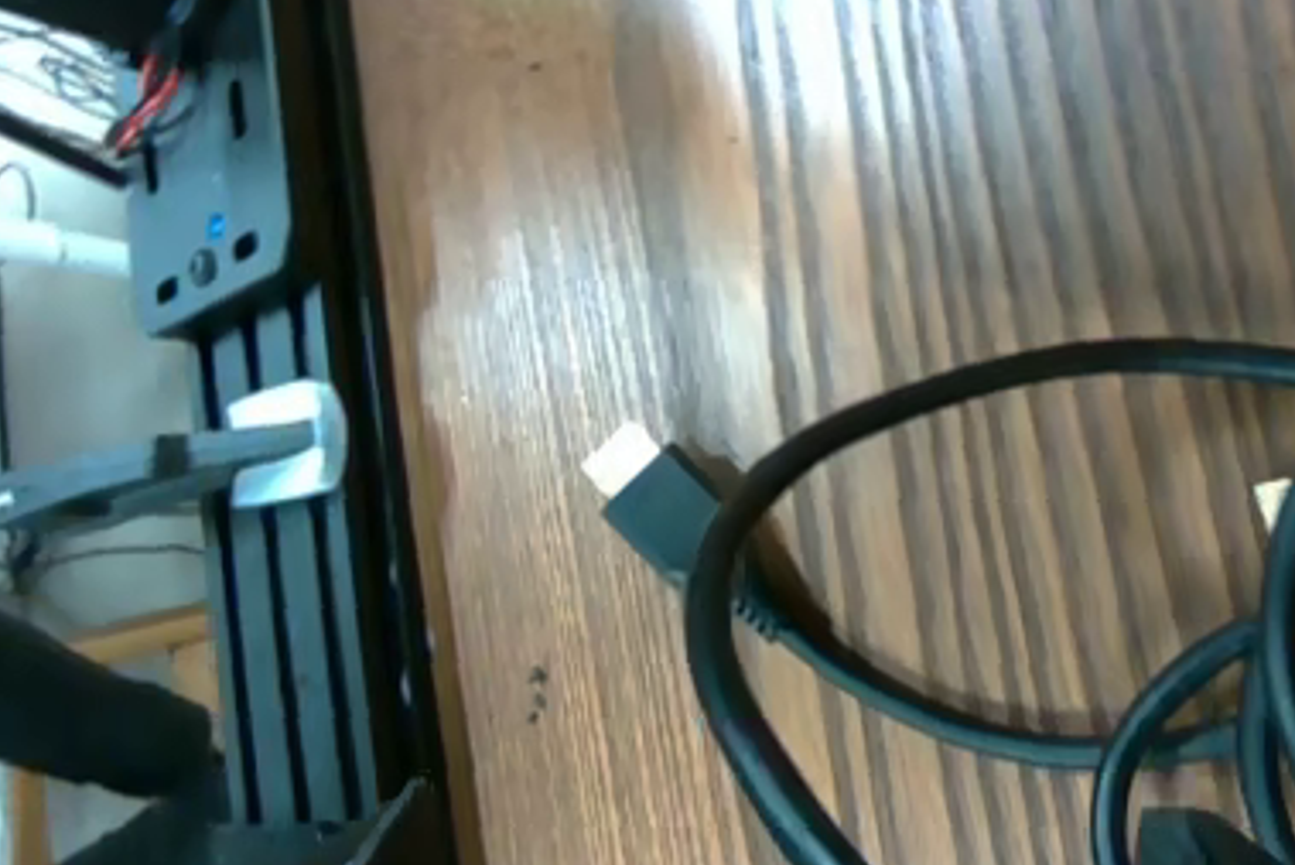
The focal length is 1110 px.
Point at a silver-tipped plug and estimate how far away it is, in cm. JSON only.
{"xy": [633, 483], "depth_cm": 22.0}
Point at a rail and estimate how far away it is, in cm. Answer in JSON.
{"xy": [281, 357], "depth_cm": 26.8}
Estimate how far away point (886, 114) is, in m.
0.21
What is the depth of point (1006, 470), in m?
0.19
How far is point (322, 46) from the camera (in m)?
0.28
